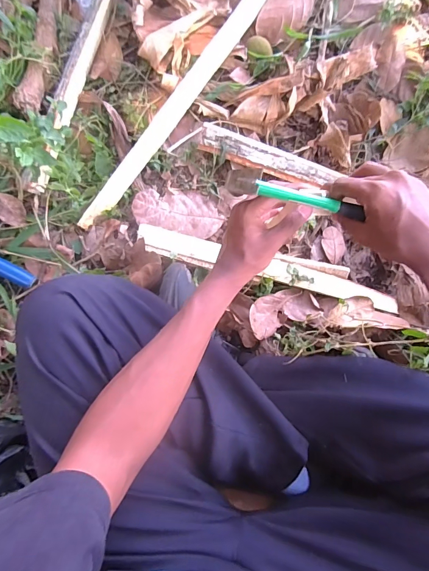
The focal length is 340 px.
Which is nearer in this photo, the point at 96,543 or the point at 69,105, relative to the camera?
the point at 96,543

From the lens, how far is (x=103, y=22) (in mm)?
573

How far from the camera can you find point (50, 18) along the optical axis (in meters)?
0.55

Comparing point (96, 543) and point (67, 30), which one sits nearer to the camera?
point (96, 543)

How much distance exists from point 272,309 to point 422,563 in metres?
0.35

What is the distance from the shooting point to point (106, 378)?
0.37 meters

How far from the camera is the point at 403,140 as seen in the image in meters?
0.59

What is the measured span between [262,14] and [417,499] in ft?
2.43

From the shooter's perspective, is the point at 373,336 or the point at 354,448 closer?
the point at 354,448

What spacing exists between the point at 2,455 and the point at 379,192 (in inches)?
21.08

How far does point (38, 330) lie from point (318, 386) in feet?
1.18

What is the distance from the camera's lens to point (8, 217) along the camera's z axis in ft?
1.77

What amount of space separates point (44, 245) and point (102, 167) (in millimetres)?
164

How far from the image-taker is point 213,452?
433 mm

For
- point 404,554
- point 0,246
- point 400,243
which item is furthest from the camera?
point 0,246

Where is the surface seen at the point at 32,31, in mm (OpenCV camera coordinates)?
(-295, -412, 553)

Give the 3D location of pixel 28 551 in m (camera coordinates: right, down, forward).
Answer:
(-0.123, 0.176, 0.225)

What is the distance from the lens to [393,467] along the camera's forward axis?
40.3cm

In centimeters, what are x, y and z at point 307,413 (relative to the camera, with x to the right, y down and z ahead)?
(12.9, 17.7, 47.2)

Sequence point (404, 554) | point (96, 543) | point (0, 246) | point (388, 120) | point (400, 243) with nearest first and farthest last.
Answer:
point (96, 543) → point (400, 243) → point (404, 554) → point (0, 246) → point (388, 120)

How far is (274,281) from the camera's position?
0.56 m

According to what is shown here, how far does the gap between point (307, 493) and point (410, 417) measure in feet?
0.62

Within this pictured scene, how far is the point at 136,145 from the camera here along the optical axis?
1.859 feet
